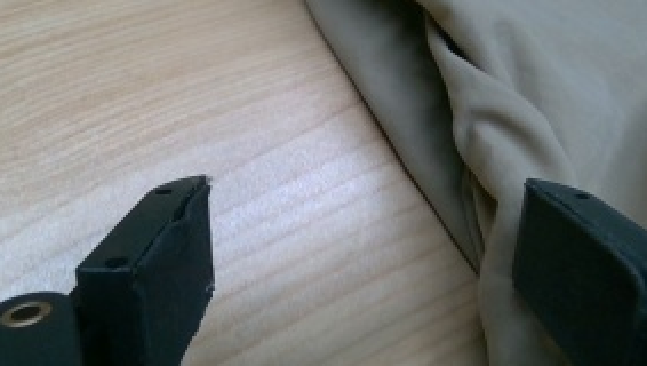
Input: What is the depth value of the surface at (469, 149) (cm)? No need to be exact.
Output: 13 centimeters
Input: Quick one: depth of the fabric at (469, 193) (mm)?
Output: 135 millimeters
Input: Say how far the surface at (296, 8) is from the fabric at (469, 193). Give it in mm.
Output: 89 millimeters
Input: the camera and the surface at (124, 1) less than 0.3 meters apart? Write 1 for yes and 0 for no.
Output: 1
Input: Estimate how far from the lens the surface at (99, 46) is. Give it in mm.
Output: 148 millimeters
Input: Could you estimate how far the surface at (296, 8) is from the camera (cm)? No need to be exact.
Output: 17 centimeters
